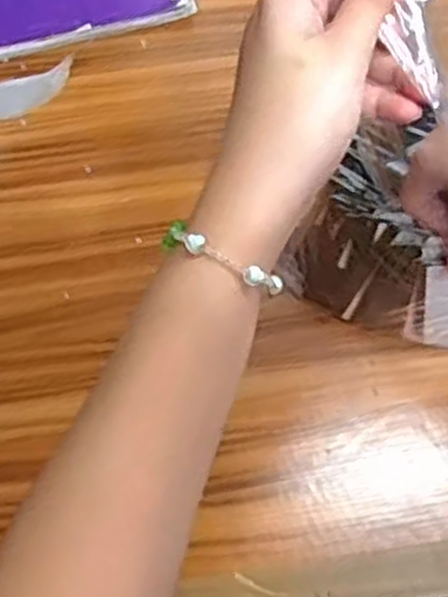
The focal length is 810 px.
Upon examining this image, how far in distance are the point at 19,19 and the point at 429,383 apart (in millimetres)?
459

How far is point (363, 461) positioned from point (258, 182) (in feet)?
1.023

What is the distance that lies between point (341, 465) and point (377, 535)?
0.051 meters

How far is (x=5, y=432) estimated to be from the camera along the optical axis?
58.6cm

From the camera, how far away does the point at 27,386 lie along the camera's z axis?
0.596 m

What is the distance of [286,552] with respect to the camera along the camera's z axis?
0.538m

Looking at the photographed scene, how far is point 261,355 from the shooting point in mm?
578

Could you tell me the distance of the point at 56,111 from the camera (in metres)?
0.677

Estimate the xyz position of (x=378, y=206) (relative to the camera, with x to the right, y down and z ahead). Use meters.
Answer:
(0.091, -0.054, 0.471)

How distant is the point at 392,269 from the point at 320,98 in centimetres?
21.1

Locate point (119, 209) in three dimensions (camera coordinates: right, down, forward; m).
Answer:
(-0.080, -0.070, 0.634)

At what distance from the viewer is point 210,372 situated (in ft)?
0.978

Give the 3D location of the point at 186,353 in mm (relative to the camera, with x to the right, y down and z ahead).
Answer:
(-13, 19, 291)

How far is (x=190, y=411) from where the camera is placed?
0.973 ft

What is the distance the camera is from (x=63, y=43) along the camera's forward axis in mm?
689

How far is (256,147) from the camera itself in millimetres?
294
